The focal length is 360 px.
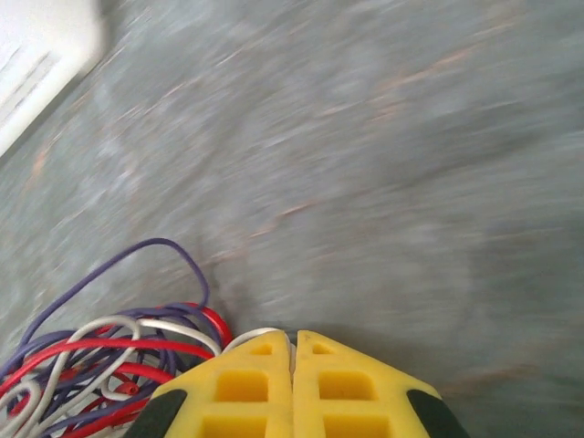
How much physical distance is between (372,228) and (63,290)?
150 mm

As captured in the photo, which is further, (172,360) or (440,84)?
(172,360)

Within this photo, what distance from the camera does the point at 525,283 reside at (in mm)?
72

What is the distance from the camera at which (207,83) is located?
0.130 m

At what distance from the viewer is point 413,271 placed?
0.084 meters

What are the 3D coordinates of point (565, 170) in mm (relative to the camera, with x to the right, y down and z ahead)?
(54, -9, 71)

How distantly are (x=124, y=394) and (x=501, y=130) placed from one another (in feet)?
0.408

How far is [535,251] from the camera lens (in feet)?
0.235

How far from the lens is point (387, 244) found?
0.288 ft

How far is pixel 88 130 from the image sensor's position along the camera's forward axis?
0.170 m

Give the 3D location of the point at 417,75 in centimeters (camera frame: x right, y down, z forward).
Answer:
(3.1, -3.5, 8.9)

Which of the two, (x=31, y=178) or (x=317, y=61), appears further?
(x=31, y=178)

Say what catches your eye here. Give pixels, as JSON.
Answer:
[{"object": "cables", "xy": [92, 360]}]

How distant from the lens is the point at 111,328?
0.374 feet

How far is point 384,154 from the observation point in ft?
0.299

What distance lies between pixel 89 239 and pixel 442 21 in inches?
6.17

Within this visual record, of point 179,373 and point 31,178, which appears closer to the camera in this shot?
point 179,373

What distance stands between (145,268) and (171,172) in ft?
0.124
